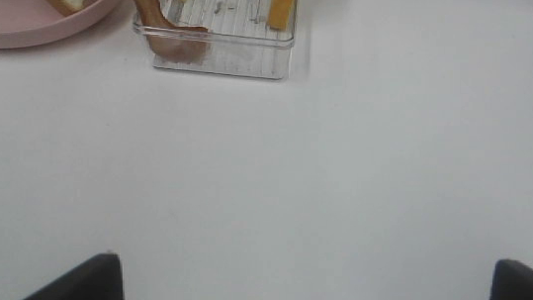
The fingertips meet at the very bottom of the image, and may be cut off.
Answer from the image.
**Question:** left/right distance from the fingertips to the plate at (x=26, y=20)
Answer in mm. Roughly is fine.
**Answer:** 246 to the left

**Question:** Tell me the along-axis distance from the gripper's tips to the plate. Answer in mm. Roughly is fine. Number only.
**Answer:** 365

